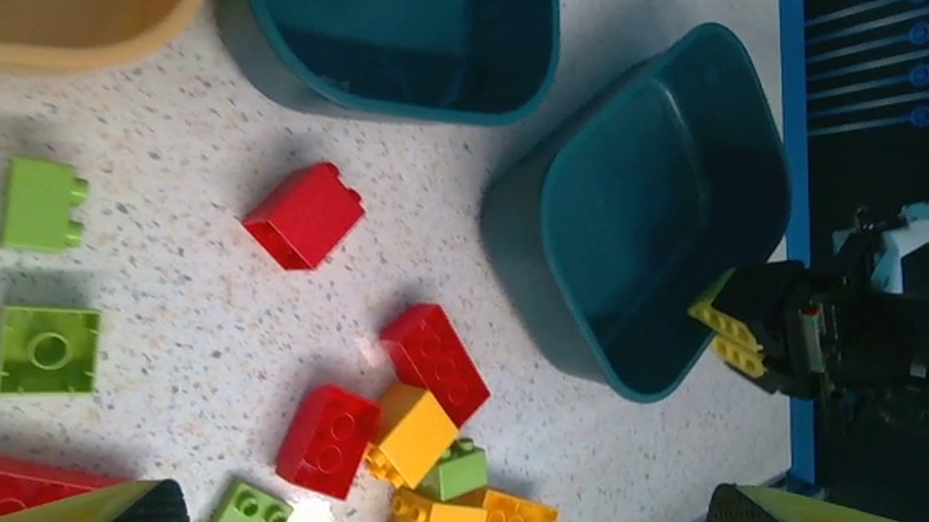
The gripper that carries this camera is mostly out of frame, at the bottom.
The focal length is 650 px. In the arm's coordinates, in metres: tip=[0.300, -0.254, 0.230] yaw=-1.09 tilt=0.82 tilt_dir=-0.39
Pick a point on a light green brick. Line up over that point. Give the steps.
Light green brick: pixel (461, 471)
Going straight down, the gripper lands at: (114, 368)
Gap right in the image ~ 0.158 m
Gap up in the image ~ -0.061 m
Image right, in the arm's axes = (cos(yaw), sin(yaw)) = (cos(-1.09), sin(-1.09)) = (0.462, -0.887)
Image up, in the arm's axes = (-sin(yaw), cos(yaw)) = (0.887, 0.462)
Move = gap right * image right + gap up * image up = 0.158 * (0.462, -0.887) + (-0.061) * (0.887, 0.462) = (0.019, -0.168) m
New position = tip + move = (0.300, -0.254) + (0.019, -0.168) = (0.319, -0.422) m
Distance to move = sqrt(0.019**2 + (-0.168)**2) = 0.169 m
Lined up before moving (within 0.02 m)? 0.169 >= 0.02, so no
